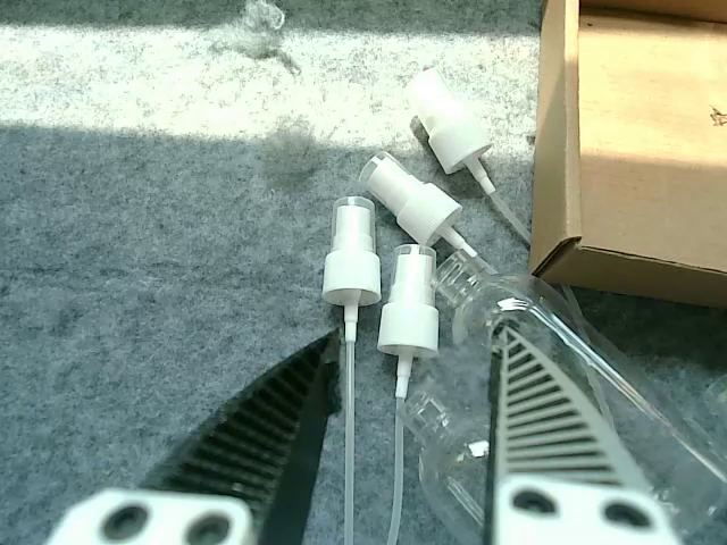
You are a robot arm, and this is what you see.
Prompt: Find the distance between the surface at x=611, y=276 and the camera.
A) 37.1 centimeters
B) 18.8 centimeters
Response: B

Prompt: Can you tell if the surface at x=182, y=433 is closer to the camera than the surface at x=191, y=47?
A) Yes
B) No
Response: A

Prompt: Checking: how far is the surface at x=253, y=202 from my camera right now?
A) 22.6 centimeters
B) 10.6 centimeters
Response: A

Prompt: How far away does the surface at x=372, y=199 sit from the point where this was shot?
A) 22.6 centimeters
B) 10.4 centimeters
Response: A

Prompt: Camera distance of the surface at x=604, y=221?
A) 21.6 centimeters
B) 9.9 centimeters
Response: A

Prompt: Give me the range from the camera to the surface at x=197, y=374.
A) 20.3 centimeters
B) 11.3 centimeters
Response: A

Prompt: Length of the straight line joining the surface at x=182, y=433 and the surface at x=191, y=47?
A) 38.0 centimeters
B) 18.2 centimeters
Response: B

